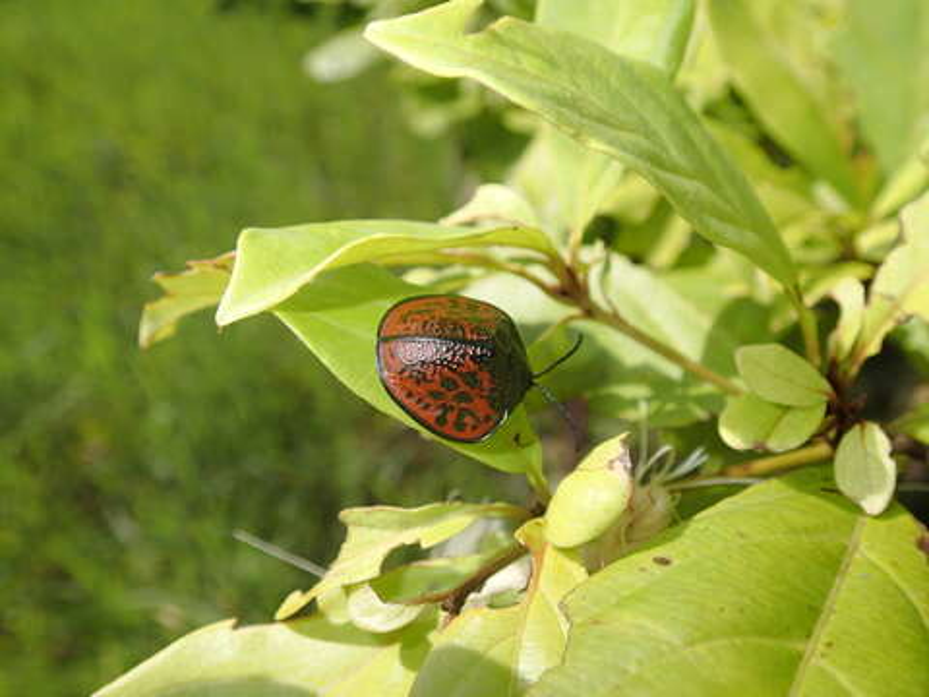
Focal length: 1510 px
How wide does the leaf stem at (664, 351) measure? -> 0.001 m
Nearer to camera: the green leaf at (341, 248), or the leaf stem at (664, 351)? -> the green leaf
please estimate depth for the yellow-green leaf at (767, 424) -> 0.121 m
